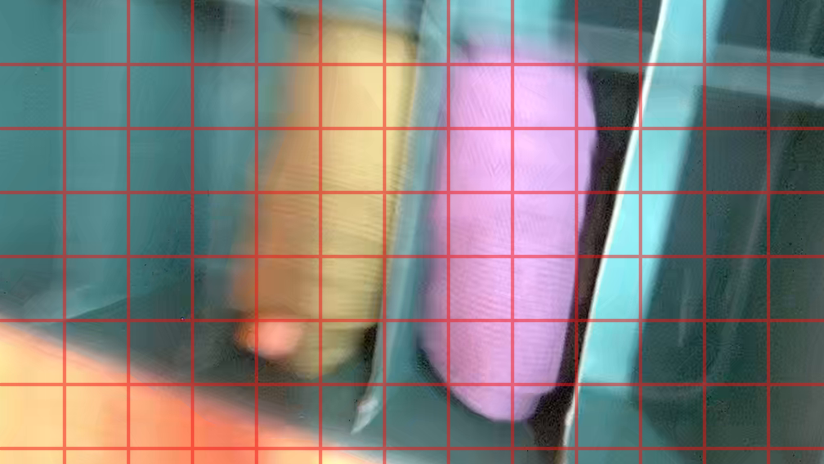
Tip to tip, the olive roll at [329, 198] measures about 10.6 centimeters.
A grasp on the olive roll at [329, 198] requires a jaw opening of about 4.7 centimeters.
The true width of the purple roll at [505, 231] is 4.5 centimeters.
